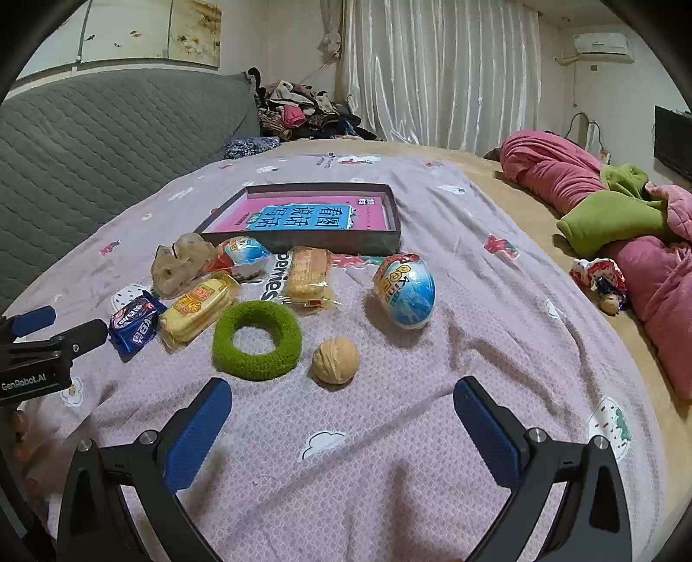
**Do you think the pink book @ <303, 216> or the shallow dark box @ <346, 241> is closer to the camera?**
The shallow dark box.

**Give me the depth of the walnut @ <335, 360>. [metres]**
0.170 m.

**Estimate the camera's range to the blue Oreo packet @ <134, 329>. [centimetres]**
19.8 cm.

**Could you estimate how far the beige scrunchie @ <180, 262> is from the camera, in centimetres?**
27.0 cm.

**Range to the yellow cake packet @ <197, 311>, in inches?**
8.5 in.

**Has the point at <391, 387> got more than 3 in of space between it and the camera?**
Yes.

